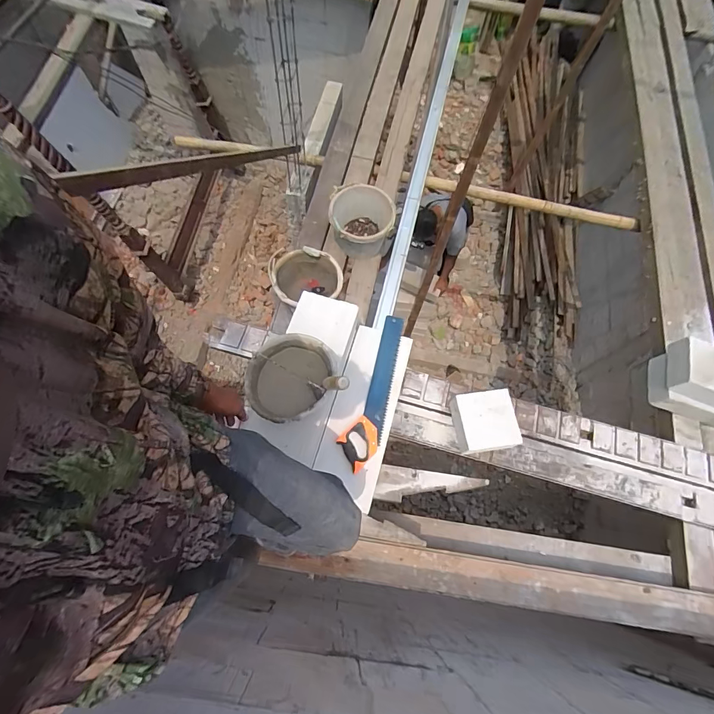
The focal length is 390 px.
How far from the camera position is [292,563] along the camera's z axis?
1313mm

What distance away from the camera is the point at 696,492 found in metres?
1.48

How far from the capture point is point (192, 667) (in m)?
0.98

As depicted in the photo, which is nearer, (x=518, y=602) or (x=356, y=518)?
(x=356, y=518)

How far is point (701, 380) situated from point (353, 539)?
4.913ft

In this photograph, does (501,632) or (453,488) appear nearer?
(453,488)

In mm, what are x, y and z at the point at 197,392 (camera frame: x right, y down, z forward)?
(-264, 59, 648)

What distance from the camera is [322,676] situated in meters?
1.05

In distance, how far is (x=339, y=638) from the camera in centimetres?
141.7

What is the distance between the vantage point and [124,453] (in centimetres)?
28.5

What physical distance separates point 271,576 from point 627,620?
160.9 cm

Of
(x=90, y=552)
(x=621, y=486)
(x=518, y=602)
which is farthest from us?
(x=621, y=486)

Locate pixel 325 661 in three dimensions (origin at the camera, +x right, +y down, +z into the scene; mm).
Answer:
(-93, 901, 1157)

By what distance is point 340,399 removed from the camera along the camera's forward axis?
130.8 cm

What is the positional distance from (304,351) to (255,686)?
82.7 cm

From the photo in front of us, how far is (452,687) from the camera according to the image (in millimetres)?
1110

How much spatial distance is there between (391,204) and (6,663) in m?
1.76

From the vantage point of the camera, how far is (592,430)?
1.55 m

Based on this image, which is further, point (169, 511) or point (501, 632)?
point (501, 632)

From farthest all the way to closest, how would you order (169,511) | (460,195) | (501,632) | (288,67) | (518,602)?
(460,195) → (501,632) → (288,67) → (518,602) → (169,511)

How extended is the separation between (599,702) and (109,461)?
1588mm

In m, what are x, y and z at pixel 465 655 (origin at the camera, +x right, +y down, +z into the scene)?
(0.398, 1.100, 1.440)

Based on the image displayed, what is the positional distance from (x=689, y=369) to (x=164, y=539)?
1.83m
